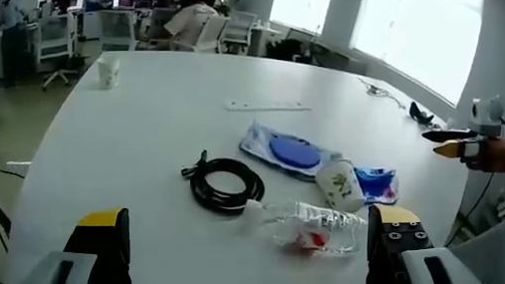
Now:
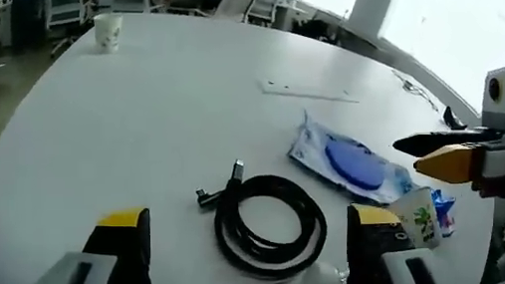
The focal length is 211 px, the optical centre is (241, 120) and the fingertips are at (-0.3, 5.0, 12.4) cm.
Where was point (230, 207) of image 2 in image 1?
[199, 175]
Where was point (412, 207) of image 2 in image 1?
[331, 174]
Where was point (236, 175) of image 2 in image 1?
[203, 158]
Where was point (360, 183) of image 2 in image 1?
[294, 163]
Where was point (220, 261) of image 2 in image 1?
[195, 205]
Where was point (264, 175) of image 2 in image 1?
[221, 158]
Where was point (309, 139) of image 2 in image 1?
[256, 137]
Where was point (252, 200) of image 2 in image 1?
[213, 173]
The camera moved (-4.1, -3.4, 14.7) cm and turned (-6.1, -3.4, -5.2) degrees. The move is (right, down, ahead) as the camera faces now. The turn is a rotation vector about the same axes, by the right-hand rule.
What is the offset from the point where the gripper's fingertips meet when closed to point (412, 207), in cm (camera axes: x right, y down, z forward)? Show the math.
Match in image 1: (331, 174)
Lens distortion: too large to triangulate
Depth ≈ 17.0 cm
Right of the camera ≈ 20.0 cm
Down from the camera ≈ 10.2 cm
From the fingertips = (right, down, depth) - fingertips = (20.0, 10.2, 17.0) - (-0.3, 5.0, 12.4) = (20.3, 5.2, 4.6) cm
Between the fingers? no
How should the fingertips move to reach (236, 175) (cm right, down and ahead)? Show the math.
Match in image 1: (203, 158)
Lens distortion: small
Without the rotation = (203, 158) rotated by (6.1, 3.4, 5.2) degrees = (214, 132)
Parallax in y = 132 - 175 = -43 px
Pixels from centre = 132 - 120 = 12 px
Depth = (focal length * move down - pixels from centre * move ahead) / parallax = (211 * (-3.4) - 12 * 14.7) / (-43) = (-717.4 - 176.4) / (-43) = -893.8 / (-43) = 20.8 cm
Right of the camera ≈ -0.5 cm
Down from the camera ≈ 5.6 cm
From the fingertips = (right, down, depth) - fingertips = (-0.5, 5.6, 20.8) - (-0.3, 5.0, 12.4) = (-0.2, 0.6, 8.4) cm
Between the fingers? no
